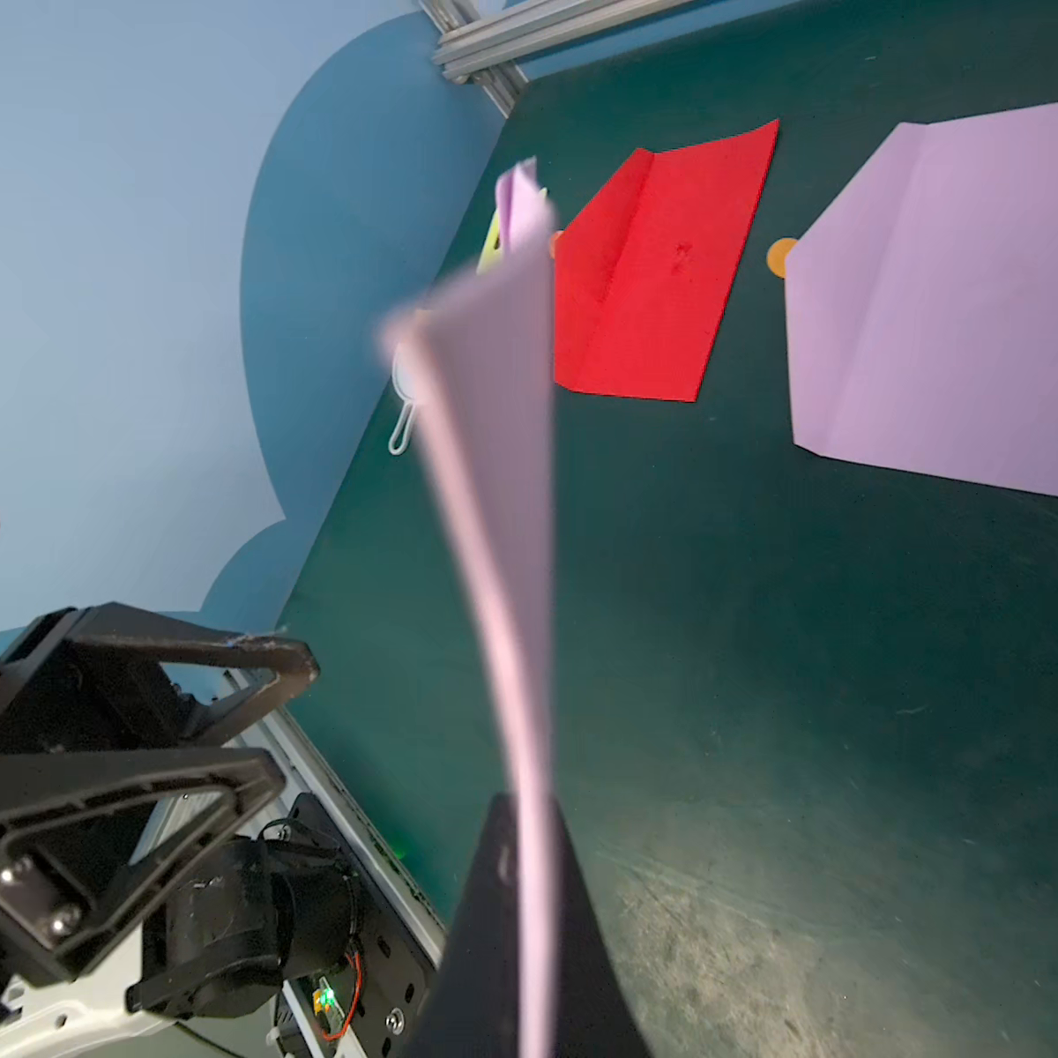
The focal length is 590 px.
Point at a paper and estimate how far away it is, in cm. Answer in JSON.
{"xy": [963, 262], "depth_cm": 34.5}
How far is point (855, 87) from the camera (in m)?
0.431
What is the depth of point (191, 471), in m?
0.607
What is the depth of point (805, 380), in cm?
37.1
